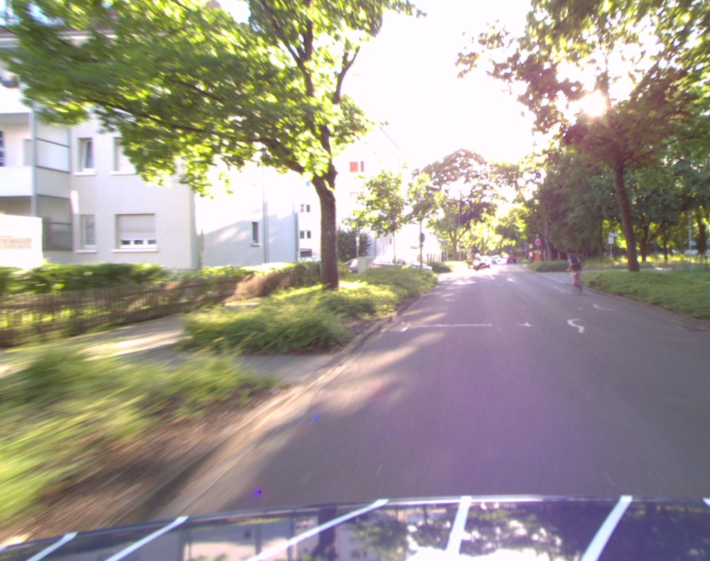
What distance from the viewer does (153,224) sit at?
21120 mm

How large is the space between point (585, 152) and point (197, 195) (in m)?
15.3

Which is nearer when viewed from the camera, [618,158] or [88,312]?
[88,312]

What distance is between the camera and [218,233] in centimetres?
2224

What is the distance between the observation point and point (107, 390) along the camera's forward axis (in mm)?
5503

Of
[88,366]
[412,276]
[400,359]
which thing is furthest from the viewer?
[412,276]

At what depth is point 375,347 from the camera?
944cm

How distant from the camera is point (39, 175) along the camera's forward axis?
20.7m

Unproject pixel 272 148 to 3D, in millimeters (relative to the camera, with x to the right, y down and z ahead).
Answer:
(-1862, -3285, 12479)

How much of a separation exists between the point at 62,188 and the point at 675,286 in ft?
75.7

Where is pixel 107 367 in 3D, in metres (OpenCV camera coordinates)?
(-2.80, 1.02, 6.58)

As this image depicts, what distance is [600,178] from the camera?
35.0m

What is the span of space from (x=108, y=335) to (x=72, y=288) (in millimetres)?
1124

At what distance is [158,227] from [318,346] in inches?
572

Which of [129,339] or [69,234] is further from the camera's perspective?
[69,234]

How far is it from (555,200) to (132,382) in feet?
140

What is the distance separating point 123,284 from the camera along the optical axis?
11.9m

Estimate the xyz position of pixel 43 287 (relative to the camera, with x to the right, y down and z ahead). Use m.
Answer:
(-5.34, 0.09, 10.15)

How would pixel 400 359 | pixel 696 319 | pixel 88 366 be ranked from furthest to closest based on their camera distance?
pixel 696 319 → pixel 400 359 → pixel 88 366

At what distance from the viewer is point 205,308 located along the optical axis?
14695 mm

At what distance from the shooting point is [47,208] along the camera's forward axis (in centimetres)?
2099

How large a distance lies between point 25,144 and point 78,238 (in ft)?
14.4
